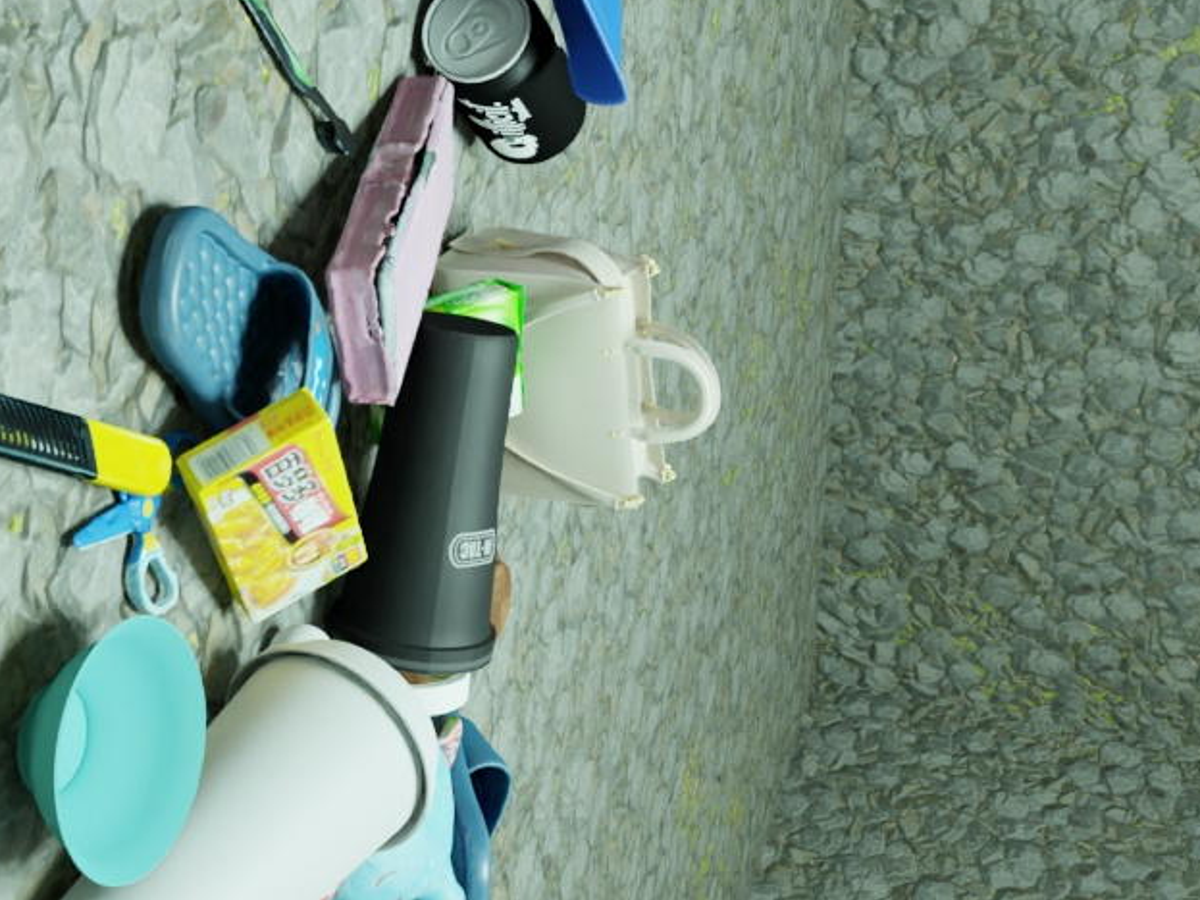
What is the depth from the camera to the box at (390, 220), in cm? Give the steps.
Edges: (444, 81), (348, 402)
True size across the view: about 19.6 cm
Size in pixels = sqrt((444 - 348)^2 + (402 - 81)^2) = 335 px
Focal length: about 1770 px
Distance from the camera = focal length * true size / size in pixels = 1770 * 19.6 / 335 = 103.6 cm
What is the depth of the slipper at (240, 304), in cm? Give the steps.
Edges: (217, 212), (217, 429)
True size across the view: about 11.1 cm
Size in pixels = 429 - 212 = 217 px
Distance from the camera = focal length * true size / size in pixels = 1770 * 11.1 / 217 = 90.5 cm
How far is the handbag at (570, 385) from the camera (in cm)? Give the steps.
Edges: (457, 238), (637, 506)
True size across the view: about 22.0 cm
Size in pixels = sqrt((637 - 457)^2 + (506 - 238)^2) = 323 px
Distance from the camera = focal length * true size / size in pixels = 1770 * 22.0 / 323 = 120.6 cm
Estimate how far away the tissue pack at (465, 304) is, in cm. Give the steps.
Edges: (521, 286), (371, 441)
True size across the view: about 13.9 cm
Size in pixels = sqrt((521 - 371)^2 + (441 - 286)^2) = 216 px
Distance from the camera = focal length * true size / size in pixels = 1770 * 13.9 / 216 = 113.9 cm
